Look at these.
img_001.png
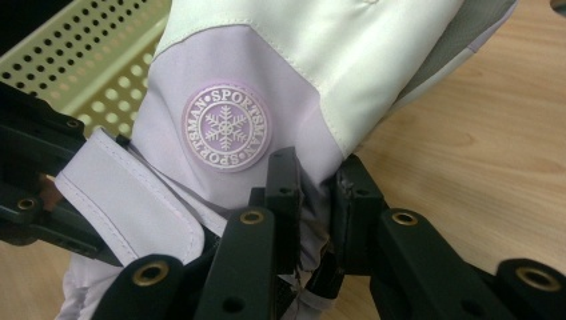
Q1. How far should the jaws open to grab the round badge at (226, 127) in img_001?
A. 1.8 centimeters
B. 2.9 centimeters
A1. B

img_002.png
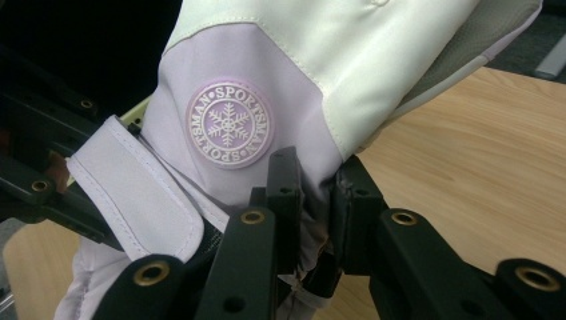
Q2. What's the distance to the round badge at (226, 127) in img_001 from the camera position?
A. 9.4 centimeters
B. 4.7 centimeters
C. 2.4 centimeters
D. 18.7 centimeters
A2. A

